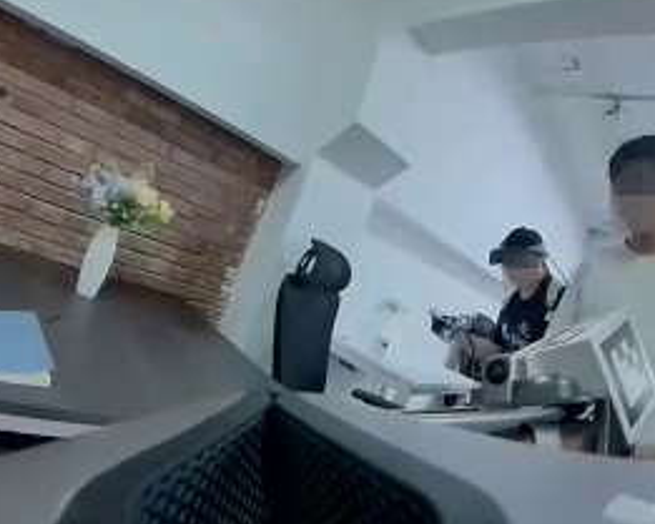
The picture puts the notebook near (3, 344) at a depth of 0.47 m.
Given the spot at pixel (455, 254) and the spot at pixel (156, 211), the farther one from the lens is the spot at pixel (455, 254).
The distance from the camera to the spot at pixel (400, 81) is 1.42 m.
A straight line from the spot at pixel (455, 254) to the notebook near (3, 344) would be 2.60 m long.
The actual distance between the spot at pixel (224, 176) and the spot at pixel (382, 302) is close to 1.29 m.
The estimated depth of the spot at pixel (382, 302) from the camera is 2.29 m.
